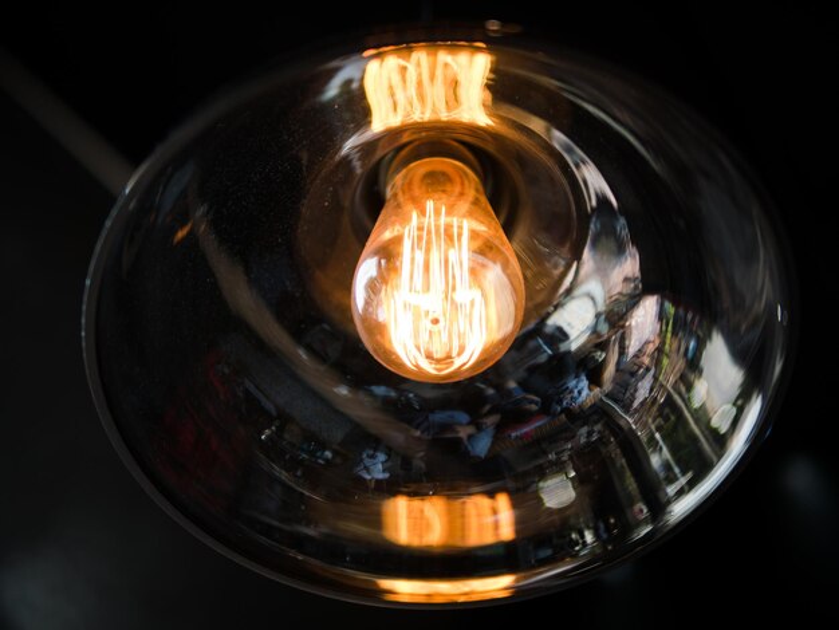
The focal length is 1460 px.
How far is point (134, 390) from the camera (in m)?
0.501
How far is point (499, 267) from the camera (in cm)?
55.7
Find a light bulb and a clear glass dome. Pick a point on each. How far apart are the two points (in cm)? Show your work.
Light bulb: at (437, 275), depth ≈ 56.0 cm
Clear glass dome: at (385, 440), depth ≈ 55.8 cm
Offset in the image plane ≈ 6.6 cm
Depth offset = 56.0 - 55.8 = 0.2 cm
Distance = √(offset in the image plane² + depth offset²) = √(6.6² + 0.2²) = 6.6 cm
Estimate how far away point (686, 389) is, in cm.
51.7
